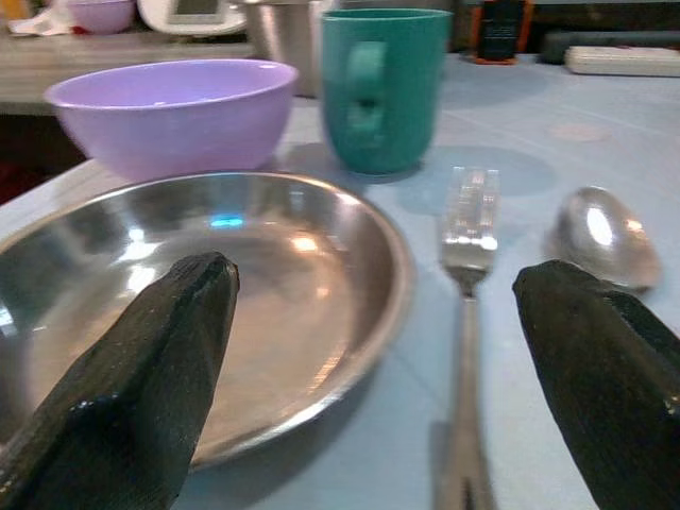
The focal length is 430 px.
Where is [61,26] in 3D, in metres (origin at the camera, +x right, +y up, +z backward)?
(-0.636, 0.514, -0.980)

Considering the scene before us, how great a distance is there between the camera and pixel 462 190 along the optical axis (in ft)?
0.884

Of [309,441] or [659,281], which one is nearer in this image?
[309,441]

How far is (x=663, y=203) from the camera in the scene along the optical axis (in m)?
0.252

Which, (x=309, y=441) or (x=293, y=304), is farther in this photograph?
(x=293, y=304)

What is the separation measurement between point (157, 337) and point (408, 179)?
244 millimetres

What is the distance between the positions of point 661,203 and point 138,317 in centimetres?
29.2

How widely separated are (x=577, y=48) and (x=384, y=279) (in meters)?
0.542

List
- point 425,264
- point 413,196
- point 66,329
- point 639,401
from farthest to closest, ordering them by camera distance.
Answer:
1. point 413,196
2. point 425,264
3. point 66,329
4. point 639,401

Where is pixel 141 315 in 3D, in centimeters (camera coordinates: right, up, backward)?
(-3.2, -1.0, -6.9)

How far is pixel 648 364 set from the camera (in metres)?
0.061

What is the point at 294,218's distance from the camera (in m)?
0.216

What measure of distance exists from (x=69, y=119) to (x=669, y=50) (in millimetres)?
645

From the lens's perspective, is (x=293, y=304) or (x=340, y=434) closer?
(x=340, y=434)

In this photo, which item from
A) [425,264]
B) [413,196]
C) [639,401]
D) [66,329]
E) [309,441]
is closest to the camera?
[639,401]

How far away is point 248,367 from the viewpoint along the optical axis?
0.156 metres

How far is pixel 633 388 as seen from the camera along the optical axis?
6.2 centimetres

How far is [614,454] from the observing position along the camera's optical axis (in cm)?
6.6

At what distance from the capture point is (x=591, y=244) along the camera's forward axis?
185mm

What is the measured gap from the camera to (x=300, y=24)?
1.339ft

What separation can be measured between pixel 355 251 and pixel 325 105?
0.116 m

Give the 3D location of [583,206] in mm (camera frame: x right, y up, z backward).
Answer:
(114, 20, -199)

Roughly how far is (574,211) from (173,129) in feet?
0.654
